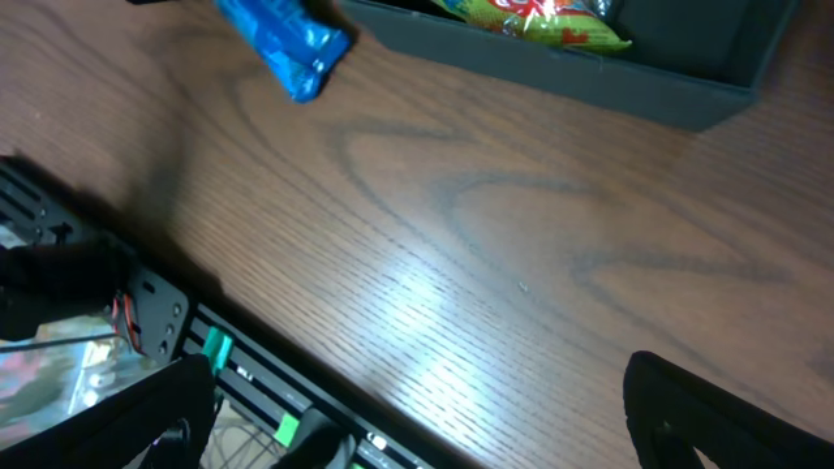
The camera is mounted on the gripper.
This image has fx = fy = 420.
Horizontally in the frame, is the box at (682, 80) to the right or left of the hand?
(A) left (B) right
(B) right

To reach the box at (682, 80), does the blue packet at (300, 46) need to go left or right, judging by the image?
(A) right (B) left
(A) right

camera-relative depth of the blue packet at (300, 46) versus the box at (682, 80): closer or farther?
(A) closer (B) farther
(B) farther

